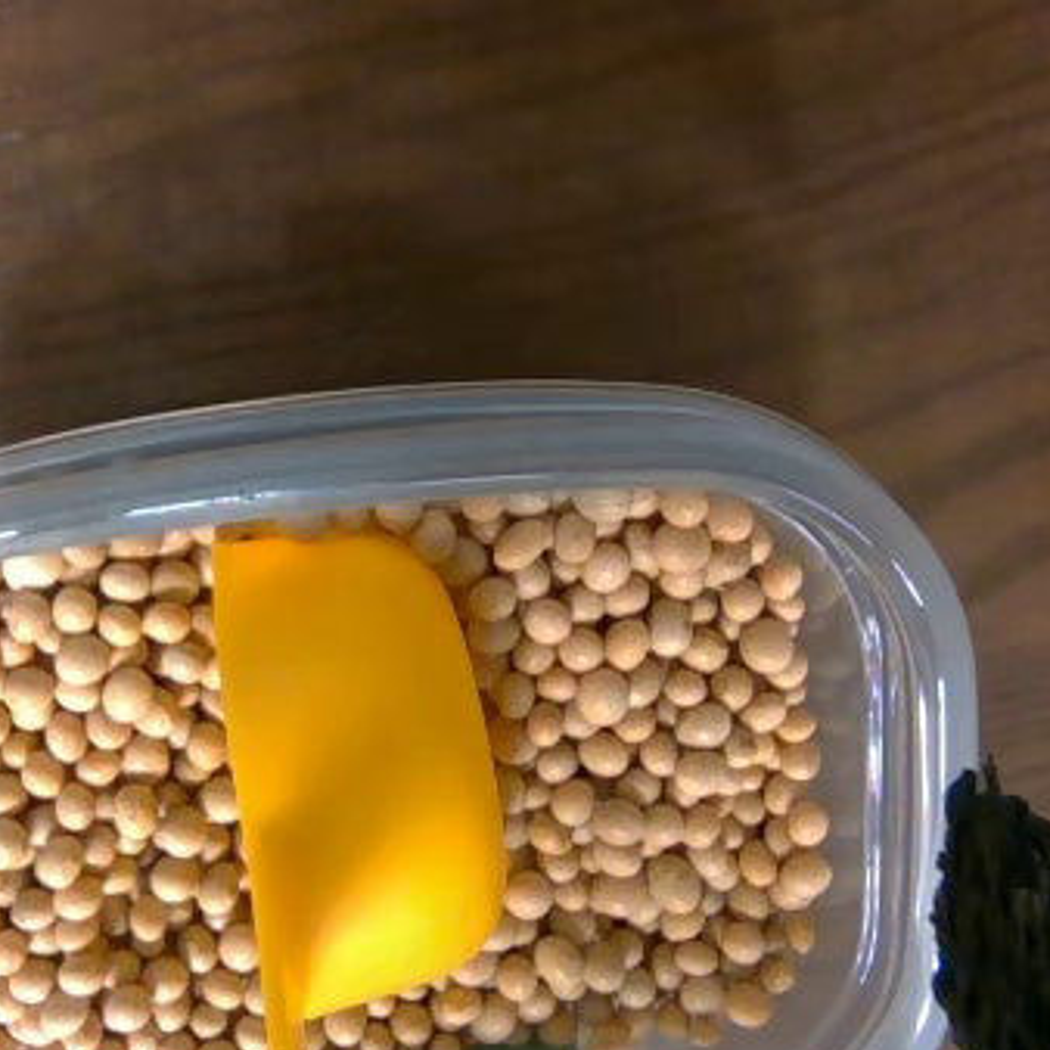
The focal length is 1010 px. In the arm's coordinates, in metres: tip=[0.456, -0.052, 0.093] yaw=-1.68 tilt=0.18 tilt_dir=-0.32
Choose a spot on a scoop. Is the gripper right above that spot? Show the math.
Scoop: at (352, 697)
Spot straight below the gripper: (390, 751)
Offset right in the picture ~ -0.005 m
Offset up in the picture ~ 0.008 m
Picture right, in the arm's axes = (cos(yaw), sin(yaw)) = (cos(-1.68), sin(-1.68)) = (-0.109, -0.994)
Picture up, in the arm's axes = (-sin(yaw), cos(yaw)) = (0.994, -0.109)
Move = offset right * picture right + offset up * picture up = -0.005 * (-0.109, -0.994) + 0.008 * (0.994, -0.109) = (0.008, 0.004) m
Goal = tip + move = (0.456, -0.052) + (0.008, 0.004) = (0.464, -0.048) m
Distance to move = sqrt(0.008**2 + 0.004**2) = 0.009 m
Lined up (within 0.02 m)? 0.009 < 0.02, so yes
